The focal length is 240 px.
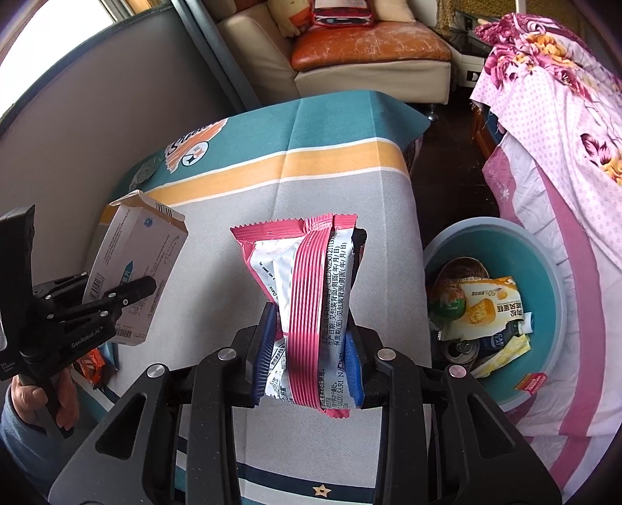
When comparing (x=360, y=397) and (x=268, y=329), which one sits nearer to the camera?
(x=360, y=397)

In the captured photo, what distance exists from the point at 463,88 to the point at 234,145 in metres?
1.242

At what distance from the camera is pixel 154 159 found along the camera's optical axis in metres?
0.405

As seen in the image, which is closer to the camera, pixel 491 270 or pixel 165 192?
pixel 491 270

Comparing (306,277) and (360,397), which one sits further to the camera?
(306,277)

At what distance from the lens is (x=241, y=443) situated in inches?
6.37

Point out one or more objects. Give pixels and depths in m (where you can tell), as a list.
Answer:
- pink snack wrapper (307, 295): 0.094 m
- teal basin (560, 295)

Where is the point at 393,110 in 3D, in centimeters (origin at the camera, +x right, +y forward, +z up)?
(14.8, 34.0, 23.9)

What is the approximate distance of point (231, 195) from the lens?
29.3 centimetres

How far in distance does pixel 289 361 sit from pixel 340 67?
0.958 metres

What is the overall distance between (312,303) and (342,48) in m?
0.951

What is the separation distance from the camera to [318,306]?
9.2cm

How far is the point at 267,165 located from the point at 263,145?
0.049m

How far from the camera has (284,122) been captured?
1.082 feet

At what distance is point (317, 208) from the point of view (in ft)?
0.796

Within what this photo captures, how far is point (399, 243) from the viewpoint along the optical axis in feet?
0.659

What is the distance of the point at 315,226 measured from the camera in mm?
111

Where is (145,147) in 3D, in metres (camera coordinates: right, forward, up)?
(-0.501, 0.563, 0.320)
